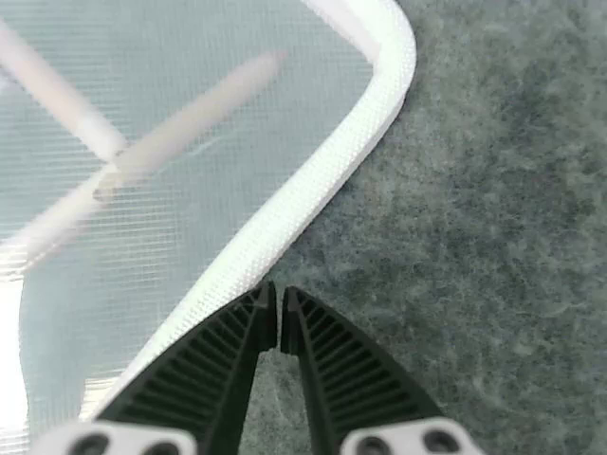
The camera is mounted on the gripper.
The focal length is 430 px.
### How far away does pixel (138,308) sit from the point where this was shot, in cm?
About 15.0 centimetres

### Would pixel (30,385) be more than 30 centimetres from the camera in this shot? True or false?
False

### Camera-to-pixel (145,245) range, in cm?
About 15.2 centimetres

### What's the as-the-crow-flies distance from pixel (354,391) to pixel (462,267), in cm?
About 7.5 centimetres

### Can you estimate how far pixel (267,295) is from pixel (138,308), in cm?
About 5.5 centimetres

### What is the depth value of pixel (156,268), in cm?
About 15.1 centimetres

